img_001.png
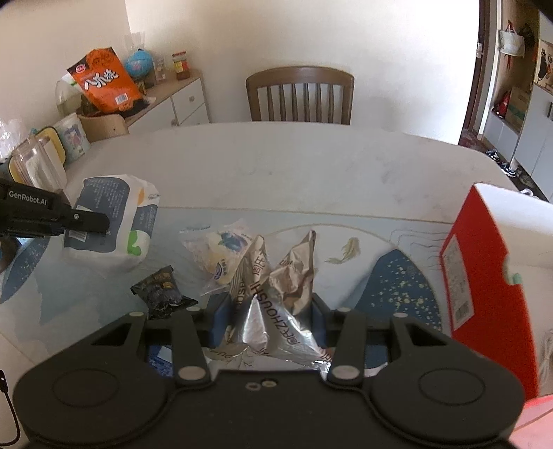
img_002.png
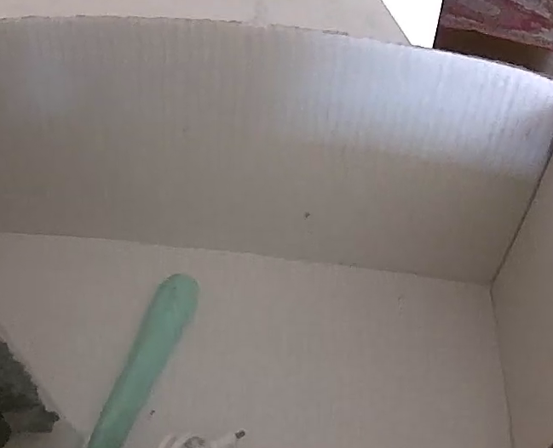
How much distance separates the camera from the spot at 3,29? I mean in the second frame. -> It's about 21.5 centimeters away.
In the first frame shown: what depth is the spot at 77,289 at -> About 27.1 centimeters.
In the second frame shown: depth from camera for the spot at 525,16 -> Roughly 256.8 centimeters.
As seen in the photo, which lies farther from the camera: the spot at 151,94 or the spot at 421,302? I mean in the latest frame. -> I'd go with the spot at 421,302.
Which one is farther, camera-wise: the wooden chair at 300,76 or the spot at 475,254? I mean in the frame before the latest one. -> The wooden chair at 300,76, by depth.
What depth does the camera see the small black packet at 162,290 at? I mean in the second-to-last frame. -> 23.2 centimeters from the camera.
